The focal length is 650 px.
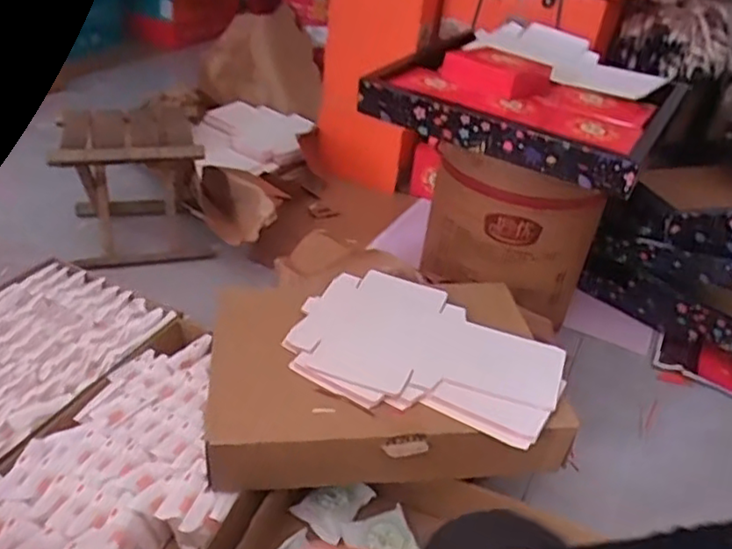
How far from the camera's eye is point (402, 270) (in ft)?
3.675

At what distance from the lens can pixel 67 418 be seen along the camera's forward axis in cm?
91.4

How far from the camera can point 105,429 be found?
907 mm

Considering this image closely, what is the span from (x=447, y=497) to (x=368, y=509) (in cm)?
11.6

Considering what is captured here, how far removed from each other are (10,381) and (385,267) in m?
0.606

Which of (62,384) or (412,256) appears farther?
(412,256)

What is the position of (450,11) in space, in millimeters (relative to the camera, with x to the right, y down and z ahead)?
(211, -655, 1628)

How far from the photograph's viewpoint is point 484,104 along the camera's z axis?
3.403 feet

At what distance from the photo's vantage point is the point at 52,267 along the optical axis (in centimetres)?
119.9

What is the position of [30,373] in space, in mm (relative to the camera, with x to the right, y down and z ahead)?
(-507, 149, 985)

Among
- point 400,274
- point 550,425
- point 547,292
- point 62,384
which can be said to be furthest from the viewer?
point 547,292

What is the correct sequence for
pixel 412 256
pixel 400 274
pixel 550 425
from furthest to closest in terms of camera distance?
pixel 412 256
pixel 400 274
pixel 550 425

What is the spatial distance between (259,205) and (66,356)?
1.525 ft

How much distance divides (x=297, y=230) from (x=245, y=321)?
24.17 inches

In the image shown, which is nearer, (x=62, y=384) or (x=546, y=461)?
(x=546, y=461)

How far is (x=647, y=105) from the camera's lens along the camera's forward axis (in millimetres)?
1069

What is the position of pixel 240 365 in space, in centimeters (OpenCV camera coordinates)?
(-16.4, 11.9, 85.8)

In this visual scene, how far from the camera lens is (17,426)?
89.7 cm

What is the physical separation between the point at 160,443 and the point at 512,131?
0.654 meters

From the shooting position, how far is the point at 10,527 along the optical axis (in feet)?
2.554

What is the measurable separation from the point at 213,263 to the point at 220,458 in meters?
0.763

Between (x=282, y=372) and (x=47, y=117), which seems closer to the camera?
(x=282, y=372)

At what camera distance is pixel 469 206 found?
113.2 centimetres
